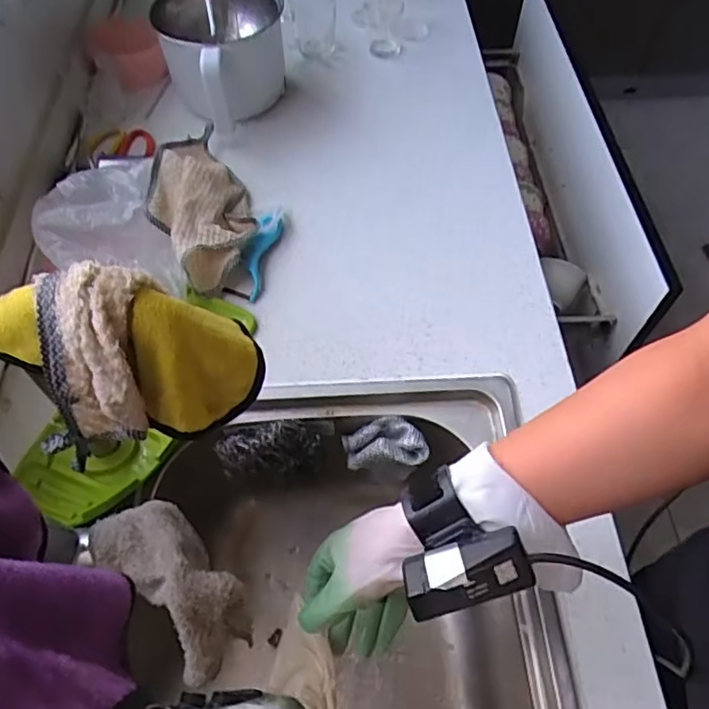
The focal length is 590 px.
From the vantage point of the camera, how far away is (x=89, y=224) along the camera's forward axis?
0.581 m

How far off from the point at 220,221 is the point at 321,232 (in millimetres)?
121

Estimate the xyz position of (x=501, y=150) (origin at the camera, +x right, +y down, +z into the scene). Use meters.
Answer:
(0.191, -0.266, 0.770)

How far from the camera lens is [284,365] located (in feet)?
1.975

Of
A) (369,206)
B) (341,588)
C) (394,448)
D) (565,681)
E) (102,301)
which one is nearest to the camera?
(102,301)

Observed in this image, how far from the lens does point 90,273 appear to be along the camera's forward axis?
32.6 cm

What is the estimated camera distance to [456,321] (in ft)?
2.077

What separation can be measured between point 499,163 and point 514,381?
0.318 metres

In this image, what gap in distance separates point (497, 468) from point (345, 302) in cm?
32.5

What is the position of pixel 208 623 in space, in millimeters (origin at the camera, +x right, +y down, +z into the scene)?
(-101, 185, 410)

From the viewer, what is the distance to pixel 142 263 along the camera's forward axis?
0.602m

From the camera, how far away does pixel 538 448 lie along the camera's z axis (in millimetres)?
355

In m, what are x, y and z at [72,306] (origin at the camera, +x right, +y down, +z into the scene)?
(-0.153, -0.026, 0.321)

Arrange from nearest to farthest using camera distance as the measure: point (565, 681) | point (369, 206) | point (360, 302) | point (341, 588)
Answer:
point (341, 588) < point (565, 681) < point (360, 302) < point (369, 206)

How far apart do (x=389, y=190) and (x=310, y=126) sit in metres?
0.142

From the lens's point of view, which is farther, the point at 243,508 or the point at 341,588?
the point at 243,508

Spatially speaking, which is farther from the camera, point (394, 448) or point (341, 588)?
point (394, 448)

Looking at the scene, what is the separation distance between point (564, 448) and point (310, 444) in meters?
0.282

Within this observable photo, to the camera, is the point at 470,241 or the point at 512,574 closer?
the point at 512,574

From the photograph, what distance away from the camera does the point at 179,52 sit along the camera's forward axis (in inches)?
28.18

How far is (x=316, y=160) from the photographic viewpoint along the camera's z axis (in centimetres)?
77.4

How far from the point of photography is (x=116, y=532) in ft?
1.448

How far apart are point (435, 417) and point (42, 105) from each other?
0.579 meters
